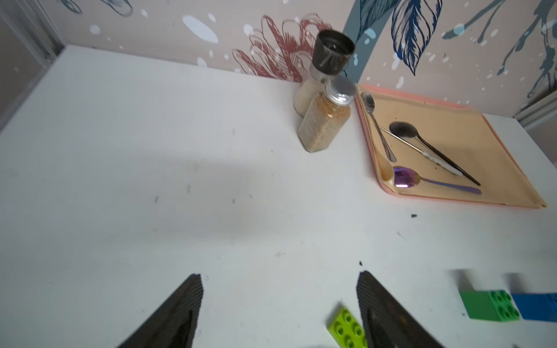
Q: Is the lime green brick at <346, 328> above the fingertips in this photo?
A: no
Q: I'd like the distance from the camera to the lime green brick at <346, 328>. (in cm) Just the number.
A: 22.6
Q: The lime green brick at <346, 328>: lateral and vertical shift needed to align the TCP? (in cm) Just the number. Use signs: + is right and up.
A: (+8.0, -16.7)
